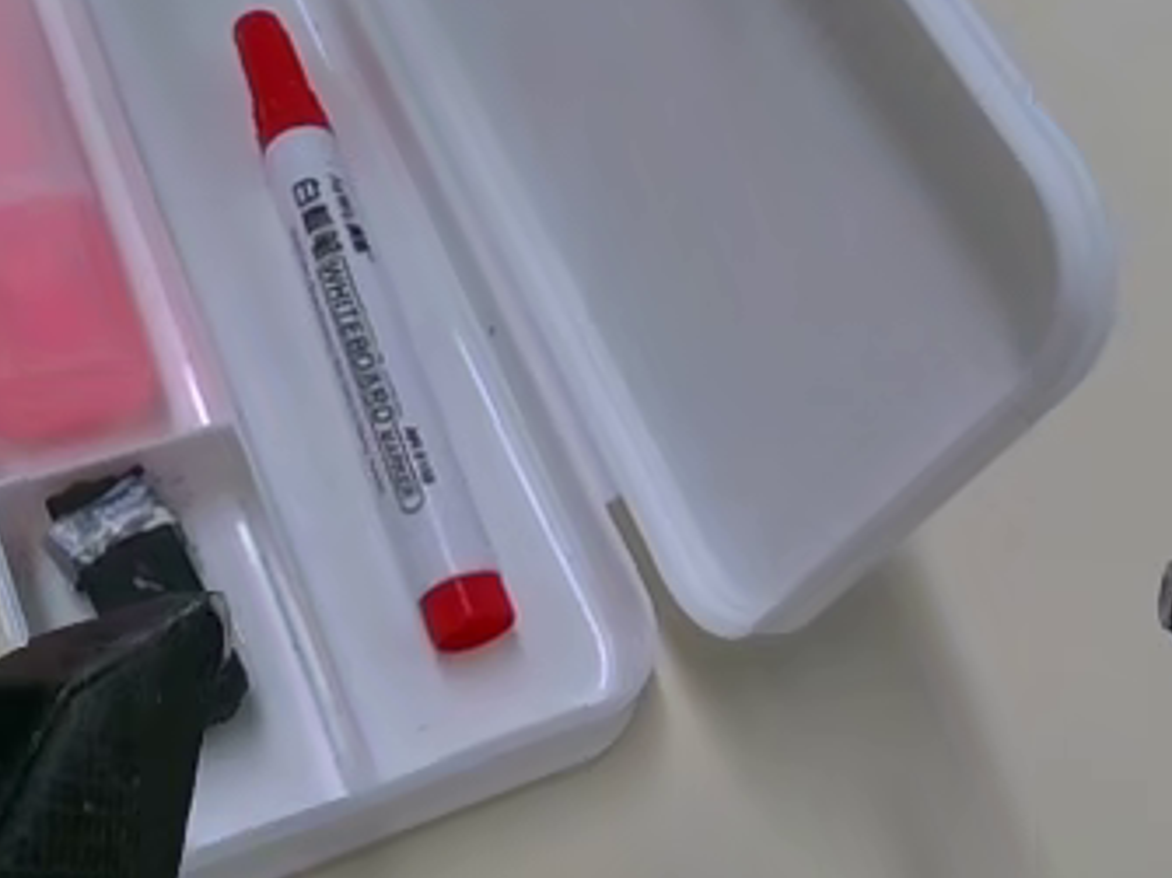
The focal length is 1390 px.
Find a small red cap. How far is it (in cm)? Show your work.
Pixel: (467, 610)
Opposite edges: (426, 626), (509, 598)
Span in pixels = √((509 - 426)² + (626 - 598)²) = 88 px
Actual span ≈ 1.3 cm
Distance from the camera = focal length · actual span / span in pixels = 1390 · 1.3 / 88 = 20.5 cm
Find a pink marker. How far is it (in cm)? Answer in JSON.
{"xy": [428, 512], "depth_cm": 21.3}
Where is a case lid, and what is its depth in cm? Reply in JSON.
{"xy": [792, 232], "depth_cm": 17.9}
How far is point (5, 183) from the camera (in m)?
0.220
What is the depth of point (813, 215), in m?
0.175
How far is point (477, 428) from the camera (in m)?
0.227
